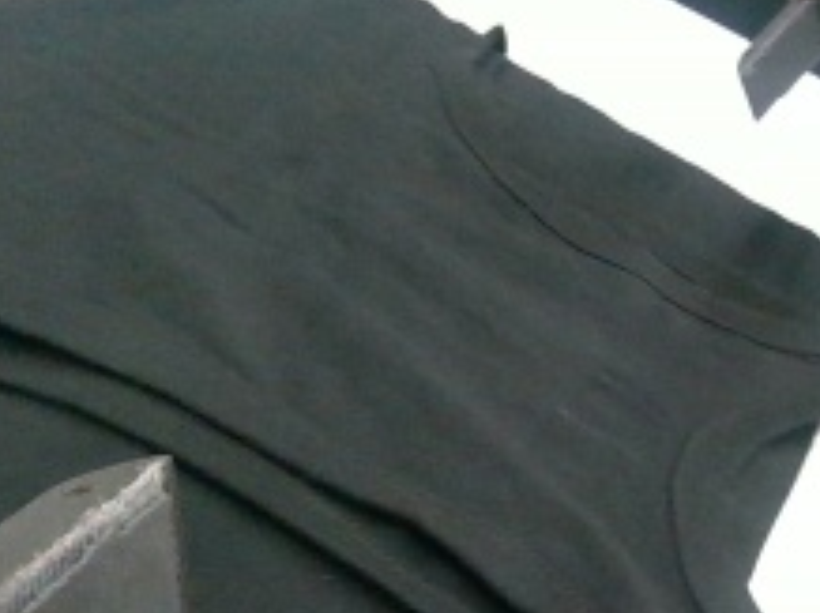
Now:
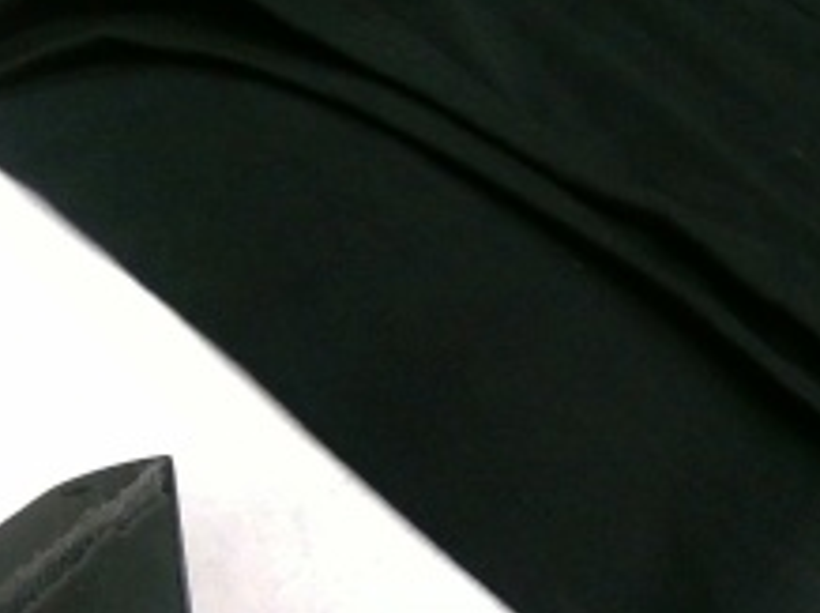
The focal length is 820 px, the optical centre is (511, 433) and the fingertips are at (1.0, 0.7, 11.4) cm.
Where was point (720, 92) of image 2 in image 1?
[485, 349]
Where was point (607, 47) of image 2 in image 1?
[371, 310]
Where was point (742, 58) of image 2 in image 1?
[509, 308]
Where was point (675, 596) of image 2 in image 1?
out of view
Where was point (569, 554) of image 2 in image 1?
out of view
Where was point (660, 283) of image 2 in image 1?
[408, 598]
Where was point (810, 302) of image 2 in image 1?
[562, 604]
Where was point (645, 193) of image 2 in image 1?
[400, 486]
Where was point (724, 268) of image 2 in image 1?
[475, 573]
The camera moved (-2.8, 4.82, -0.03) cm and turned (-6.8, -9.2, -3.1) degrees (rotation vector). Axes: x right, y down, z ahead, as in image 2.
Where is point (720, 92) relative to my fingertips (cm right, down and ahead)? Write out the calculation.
In image 1: (485, 349)
Lens distortion: small
Without the rotation = (485, 349) rotated by (6.8, 9.2, 3.1) degrees = (626, 250)
Shift in y = 250 - 92 = 158 px
Pixels from centre = 250 - 433 = -183 px
Depth = (focal length * move down - pixels from centre * move ahead) / shift = (820 * 4.82 - (-183) * (-0.03)) / 158 = (3952.4 - 5.49) / 158 = 3946.91 / 158 = 25.0 cm
Right of the camera = (x - centre x) * depth / focal length = (720 - 511) * 25.0 / 820 = 6.4 cm
Down from the camera = (y - centre y) * depth / focal length = (92 - 433) * 25.0 / 820 = -10.4 cm
Offset = (right, down, depth) - fingertips = (6.4, -10.4, 25.0) - (1.0, 0.7, 11.4) = (5.4, -11.1, 13.6) cm
Would closing now pinch that exact spot? no
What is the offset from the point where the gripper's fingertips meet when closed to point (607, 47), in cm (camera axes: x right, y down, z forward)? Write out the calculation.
In image 1: (371, 310)
Lens distortion: small
Without the rotation = (371, 310) rotated by (6.8, 9.2, 3.1) degrees = (512, 207)
Shift in y = 207 - 47 = 160 px
Pixels from centre = 207 - 433 = -226 px
Depth = (focal length * move down - pixels from centre * move ahead) / shift = (820 * 4.82 - (-226) * (-0.03)) / 160 = (3952.4 - 6.78) / 160 = 3945.62 / 160 = 24.7 cm
Right of the camera = (x - centre x) * depth / focal length = (607 - 511) * 24.7 / 820 = 2.9 cm
Down from the camera = (y - centre y) * depth / focal length = (47 - 433) * 24.7 / 820 = -11.6 cm
Offset = (right, down, depth) - fingertips = (2.9, -11.6, 24.7) - (1.0, 0.7, 11.4) = (1.9, -12.3, 13.3) cm
Would closing now pinch that exact spot? no
